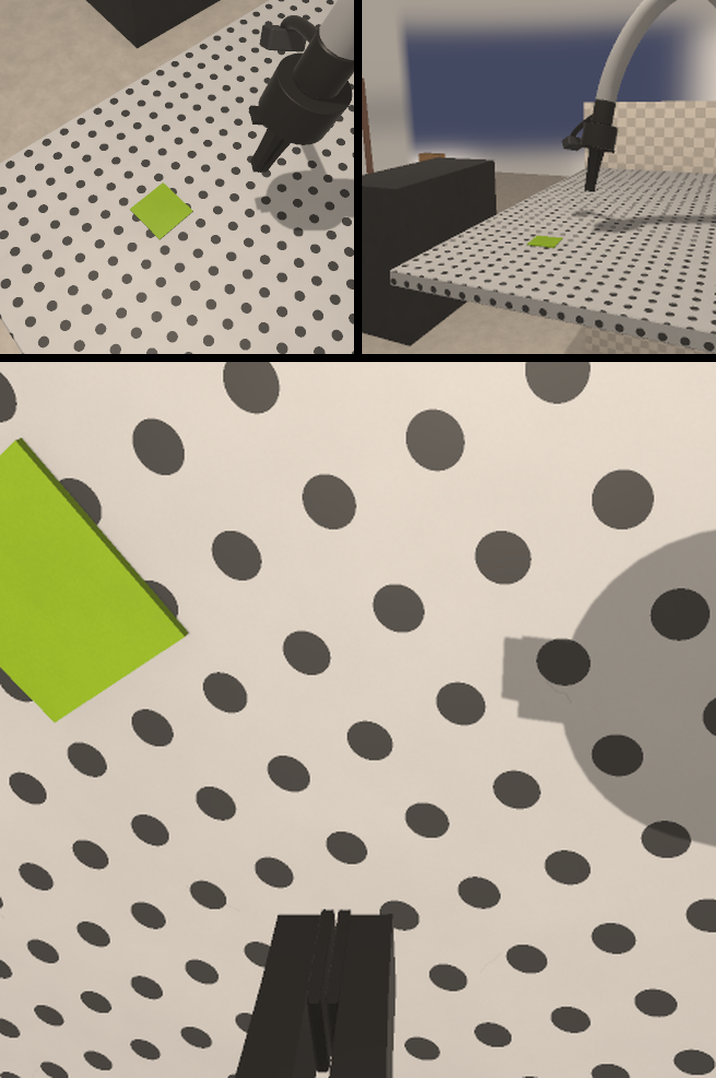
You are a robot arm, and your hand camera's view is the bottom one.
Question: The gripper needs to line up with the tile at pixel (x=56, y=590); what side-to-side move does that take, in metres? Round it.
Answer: I'd say 0.08 metres to the left.

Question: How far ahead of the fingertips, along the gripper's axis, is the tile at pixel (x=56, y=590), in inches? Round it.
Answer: That'd be 4 inches.

